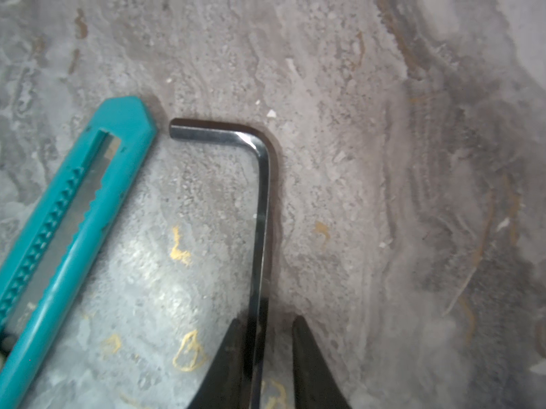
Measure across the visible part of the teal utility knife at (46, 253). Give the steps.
Physical size ≈ 2.9 cm
Edges: (18, 237), (85, 275)
Size in the image = √((85 - 18)² + (275 - 237)²) = 77 px
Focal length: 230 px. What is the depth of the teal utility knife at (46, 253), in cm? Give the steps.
Depth = focal length · physical size / size in the image = 230 · 2.9 / 77 = 8.7 cm
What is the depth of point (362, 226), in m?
0.10
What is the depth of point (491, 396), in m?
0.10
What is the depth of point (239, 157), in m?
0.10
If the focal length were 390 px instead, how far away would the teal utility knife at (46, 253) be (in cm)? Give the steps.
Depth = focal length · physical size / size in the image = 390 · 2.9 / 77 = 14.7 cm
